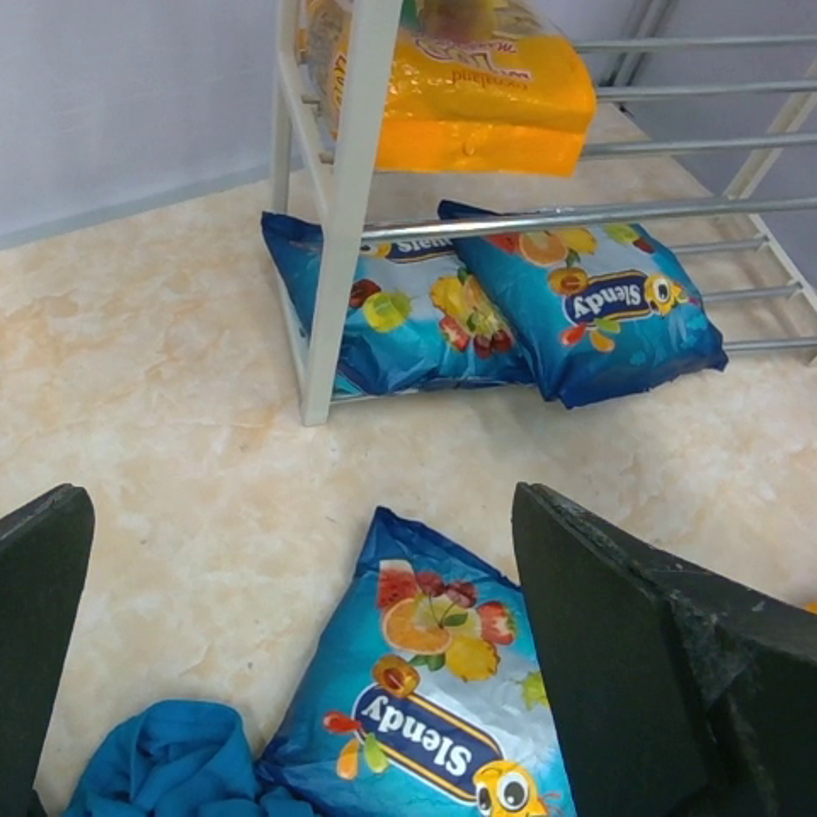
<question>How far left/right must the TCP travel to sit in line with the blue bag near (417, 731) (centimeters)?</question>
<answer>6.3 cm right</answer>
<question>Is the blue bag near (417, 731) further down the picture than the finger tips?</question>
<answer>Yes</answer>
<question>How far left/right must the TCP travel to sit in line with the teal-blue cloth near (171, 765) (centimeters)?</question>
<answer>7.2 cm left</answer>
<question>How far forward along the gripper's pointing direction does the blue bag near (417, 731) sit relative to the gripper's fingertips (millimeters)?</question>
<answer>Approximately 42 mm</answer>
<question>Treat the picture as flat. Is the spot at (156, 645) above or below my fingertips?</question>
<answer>Below</answer>
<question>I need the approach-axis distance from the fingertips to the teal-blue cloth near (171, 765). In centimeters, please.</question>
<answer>Approximately 2.8 cm</answer>
